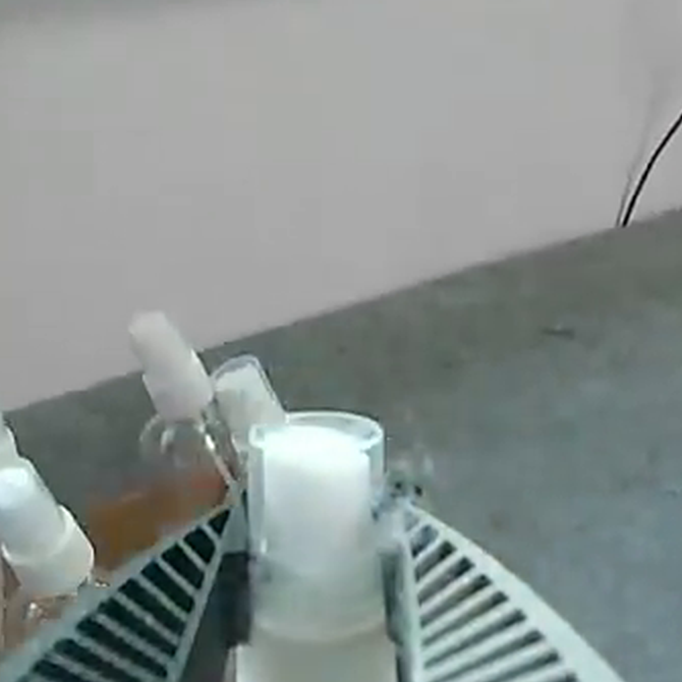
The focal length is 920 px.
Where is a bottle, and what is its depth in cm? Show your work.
Location: (47, 548)
Opposite edges: (3, 556), (87, 538)
Size in the image = √((87 − 3)² + (556 − 538)²) = 86 px
Actual size ≈ 2.4 cm
Depth = focal length × actual size ÷ size in the image = 920 × 2.4 ÷ 86 = 25.7 cm
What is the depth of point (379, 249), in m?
0.602
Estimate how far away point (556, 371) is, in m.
0.554
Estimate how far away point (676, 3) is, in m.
0.656
